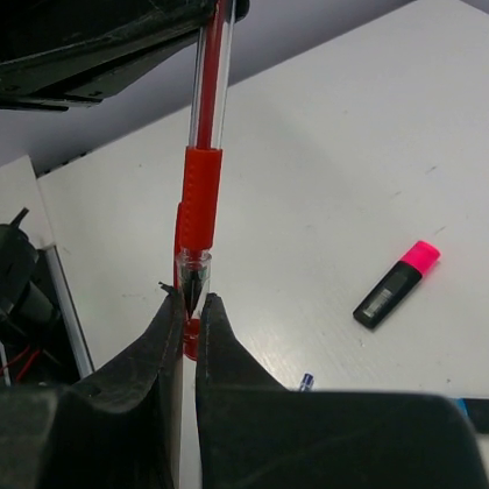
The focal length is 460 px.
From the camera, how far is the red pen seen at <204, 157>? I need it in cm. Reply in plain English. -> 12.6 cm, roughly.
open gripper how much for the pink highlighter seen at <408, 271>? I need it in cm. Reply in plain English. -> It's about 2.6 cm across.
